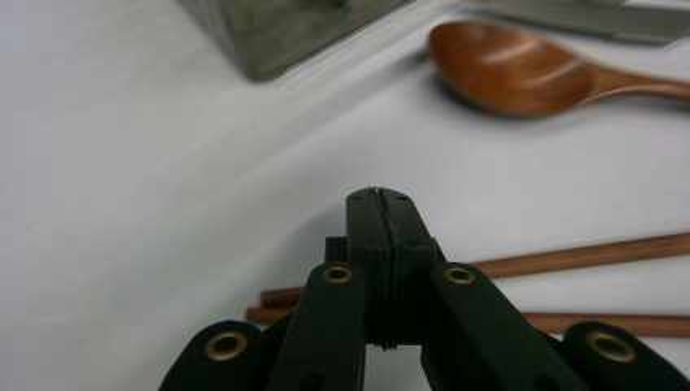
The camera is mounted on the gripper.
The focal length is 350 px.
Depth reading at point (555,197)? No need to be exact. Spell it out.
twelve centimetres

Depth reading at point (663,302)? No need to be exact. Spell it out.
eleven centimetres

Depth reading at point (350,118)? No need to be exact. Spell it out.
fourteen centimetres

Depth reading at point (329,233)? No need to be exact. Spell it out.
twelve centimetres

